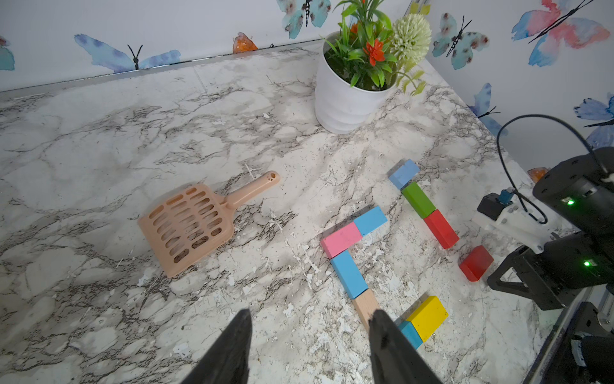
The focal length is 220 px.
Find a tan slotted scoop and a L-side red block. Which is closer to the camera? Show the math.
Tan slotted scoop: at (188, 226), depth ≈ 27.6 cm
L-side red block: at (478, 260), depth ≈ 37.2 cm
Comparison: 27.6 < 37.2
Closer to the camera: tan slotted scoop
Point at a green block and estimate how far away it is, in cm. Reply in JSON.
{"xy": [412, 192], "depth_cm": 39.4}
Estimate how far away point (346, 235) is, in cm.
33.1
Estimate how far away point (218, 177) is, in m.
0.33
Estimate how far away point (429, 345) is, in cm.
31.4
